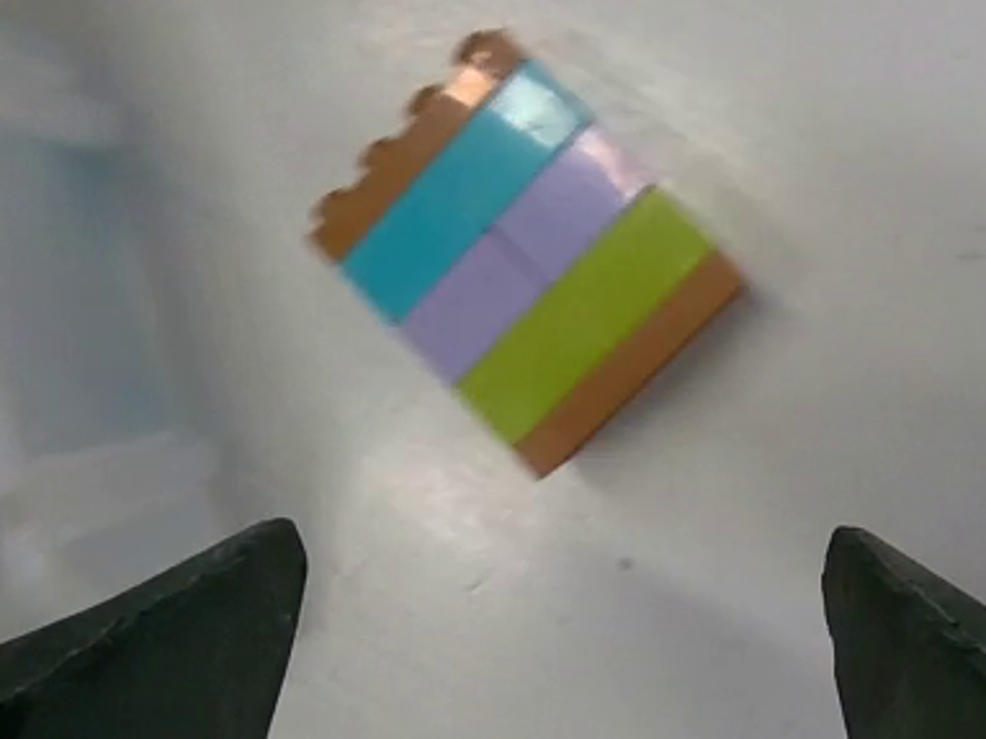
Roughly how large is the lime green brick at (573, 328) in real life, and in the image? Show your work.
Actual size ≈ 5.9 cm
Edge pixels: (485, 417), (687, 215)
Apparent size = √((687 - 485)² + (417 - 215)²) = 286 px
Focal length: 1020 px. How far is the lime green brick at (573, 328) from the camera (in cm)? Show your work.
Depth = focal length · actual size / apparent size = 1020 · 5.9 / 286 = 21.0 cm
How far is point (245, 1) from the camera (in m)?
0.256
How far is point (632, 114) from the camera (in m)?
0.242
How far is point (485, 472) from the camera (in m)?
0.259
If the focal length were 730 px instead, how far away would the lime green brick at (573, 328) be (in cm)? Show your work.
Depth = focal length · actual size / apparent size = 730 · 5.9 / 286 = 15.1 cm
